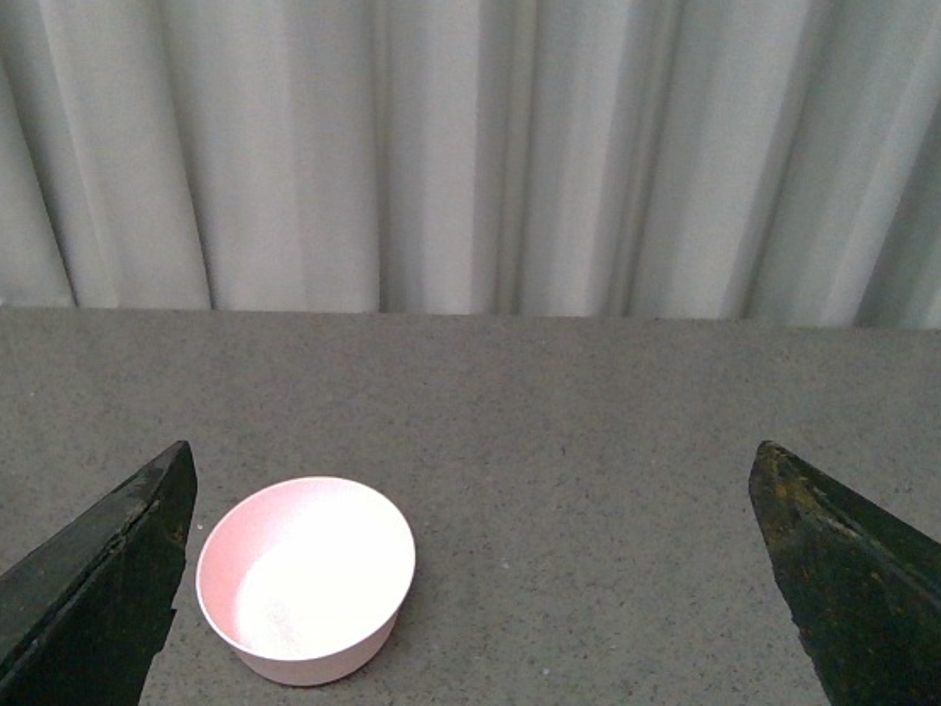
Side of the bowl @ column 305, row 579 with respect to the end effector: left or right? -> left
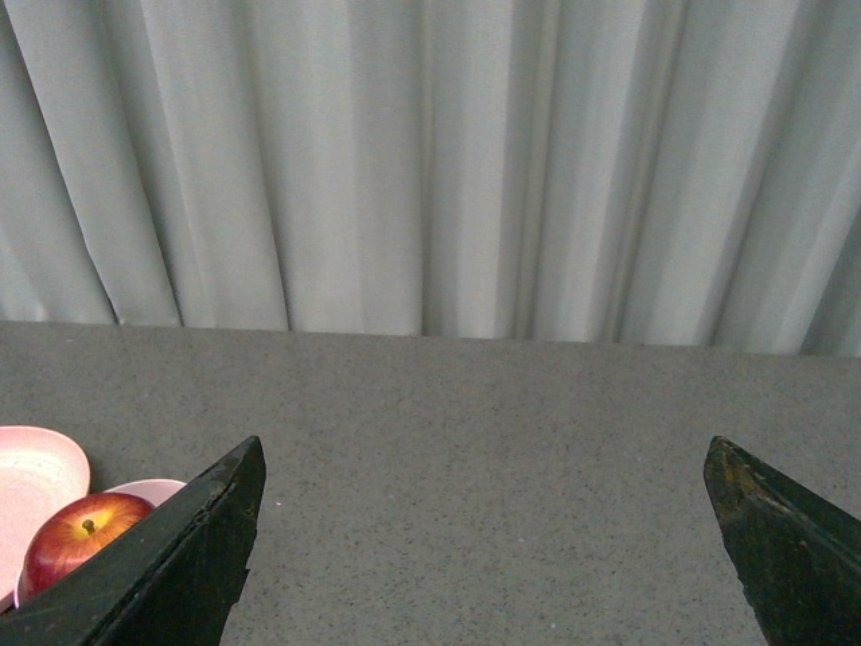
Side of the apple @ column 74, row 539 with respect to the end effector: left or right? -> left
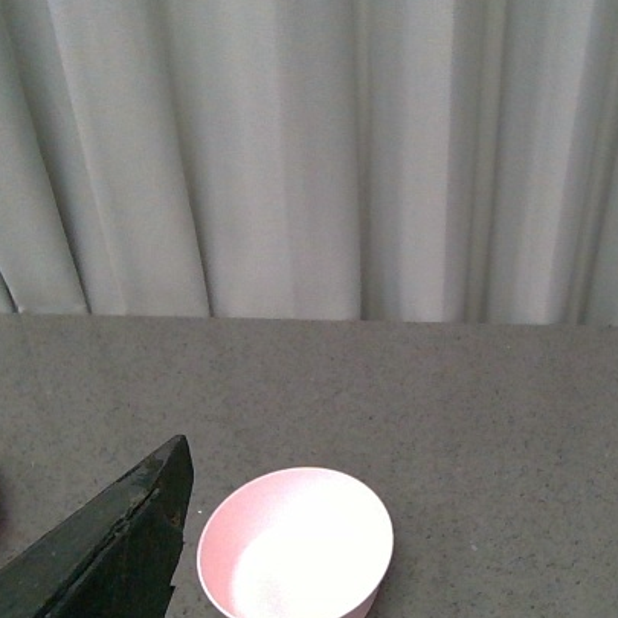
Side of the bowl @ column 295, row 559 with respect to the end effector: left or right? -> left
